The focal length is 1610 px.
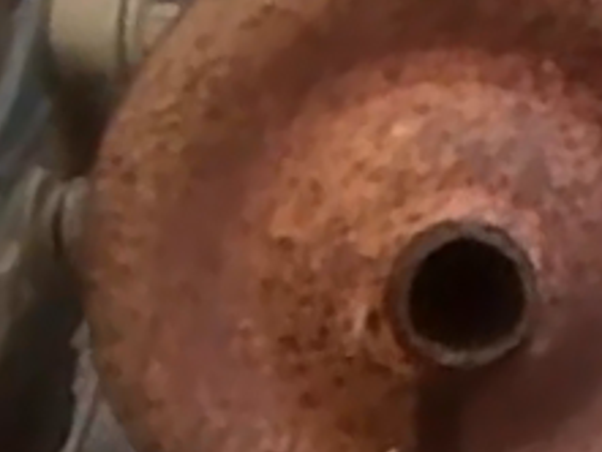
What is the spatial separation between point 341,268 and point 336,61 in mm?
29

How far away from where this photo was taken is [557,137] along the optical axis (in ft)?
0.751

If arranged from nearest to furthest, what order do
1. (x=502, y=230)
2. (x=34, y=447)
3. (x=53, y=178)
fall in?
(x=502, y=230) → (x=53, y=178) → (x=34, y=447)

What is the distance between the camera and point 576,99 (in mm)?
231

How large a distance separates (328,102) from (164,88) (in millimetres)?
23

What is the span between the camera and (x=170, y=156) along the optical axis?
0.733 feet

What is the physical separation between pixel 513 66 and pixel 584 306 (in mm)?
35

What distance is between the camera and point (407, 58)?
22.9 cm

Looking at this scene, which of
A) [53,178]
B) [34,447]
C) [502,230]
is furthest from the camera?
[34,447]

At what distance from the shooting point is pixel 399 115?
0.746ft

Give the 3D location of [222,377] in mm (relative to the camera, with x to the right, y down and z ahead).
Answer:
(-11, 22, 231)

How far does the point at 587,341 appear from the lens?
0.232m

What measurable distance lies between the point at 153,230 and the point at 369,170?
0.102 feet

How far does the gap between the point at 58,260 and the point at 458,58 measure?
188 mm

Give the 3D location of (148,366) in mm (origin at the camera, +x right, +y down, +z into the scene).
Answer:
(-22, 20, 228)

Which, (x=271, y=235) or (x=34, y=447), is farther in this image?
(x=34, y=447)

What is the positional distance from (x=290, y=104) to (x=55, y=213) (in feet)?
0.582

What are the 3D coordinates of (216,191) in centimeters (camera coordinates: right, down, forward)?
(-1.2, -0.5, 22.7)

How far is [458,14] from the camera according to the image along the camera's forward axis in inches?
8.90

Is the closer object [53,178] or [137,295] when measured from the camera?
[137,295]

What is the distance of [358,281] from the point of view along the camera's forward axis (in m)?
0.225

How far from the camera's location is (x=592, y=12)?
225 mm
